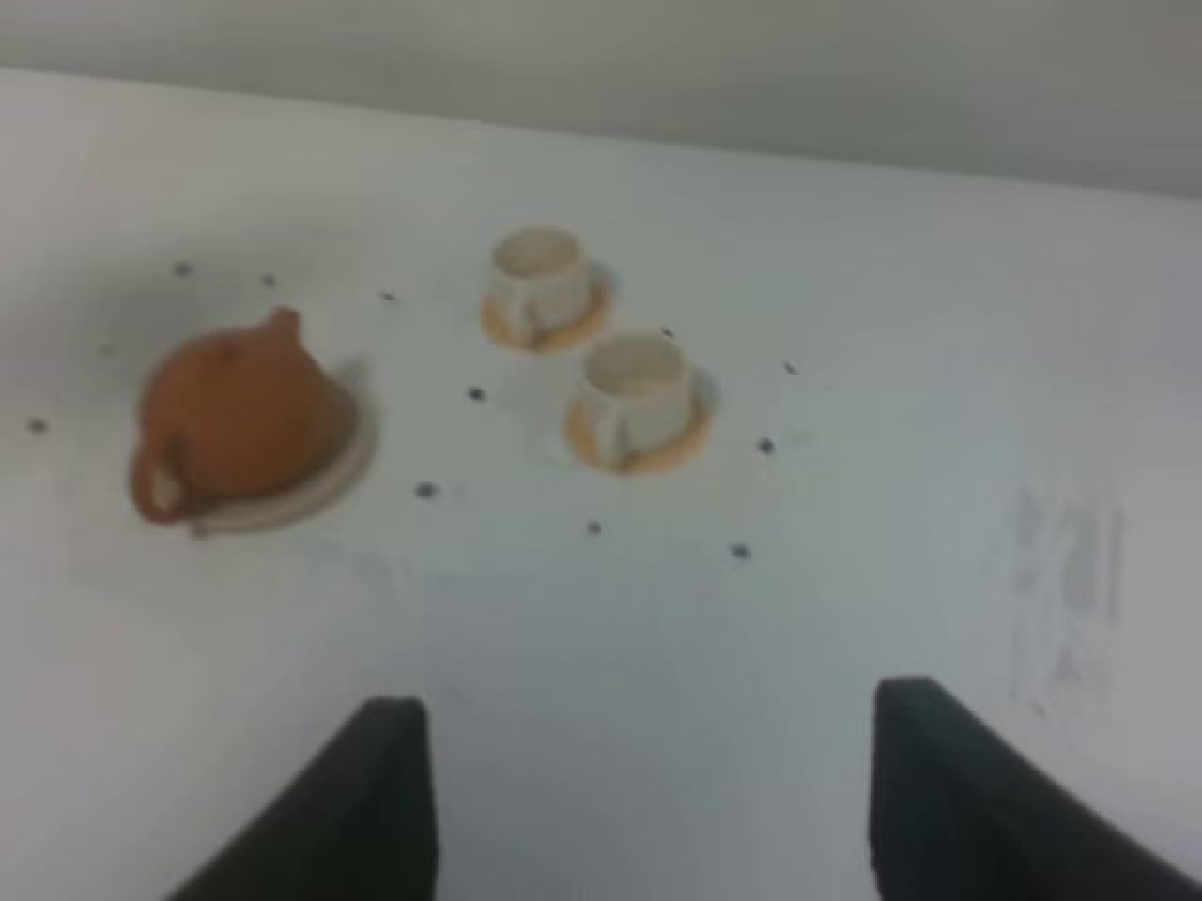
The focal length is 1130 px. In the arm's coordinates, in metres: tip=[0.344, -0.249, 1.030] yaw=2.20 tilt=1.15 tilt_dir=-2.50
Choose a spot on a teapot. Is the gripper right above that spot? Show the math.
Teapot: pixel (235, 419)
Where the gripper would land: below the image
Gap right in the image ≈ -0.173 m
Gap up in the image ≈ 0.311 m
Image right, in the arm's axes = (cos(yaw), sin(yaw)) = (cos(2.20), sin(2.20)) = (-0.589, 0.808)
Image up, in the arm's axes = (-sin(yaw), cos(yaw)) = (-0.808, -0.589)
Move = gap right × image right + gap up × image up = -0.173 × (-0.589, 0.808) + 0.311 × (-0.808, -0.589) = (-0.149, -0.323) m
New position = tip + move = (0.344, -0.249) + (-0.149, -0.323) = (0.195, -0.572) m
Length of the move = √((-0.149)² + (-0.323)²) = 0.356 m
Lined up (within 0.02 m)? 0.356 ≥ 0.02, so no
